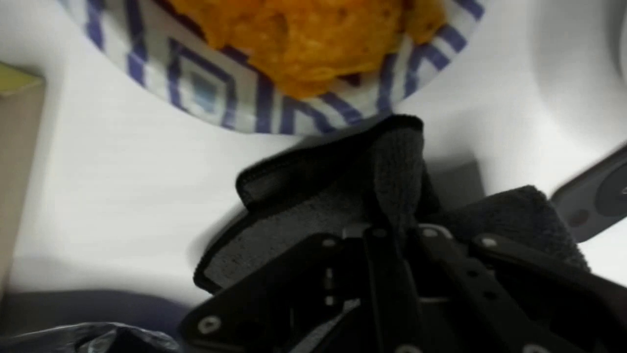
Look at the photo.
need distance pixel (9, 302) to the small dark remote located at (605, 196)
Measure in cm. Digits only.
34.1
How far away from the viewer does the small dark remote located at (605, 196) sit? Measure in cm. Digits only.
21.2
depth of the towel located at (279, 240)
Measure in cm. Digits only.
18.3
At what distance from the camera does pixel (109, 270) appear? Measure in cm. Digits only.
19.4
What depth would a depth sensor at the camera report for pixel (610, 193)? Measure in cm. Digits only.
21.1
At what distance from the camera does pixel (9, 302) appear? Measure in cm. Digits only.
19.4
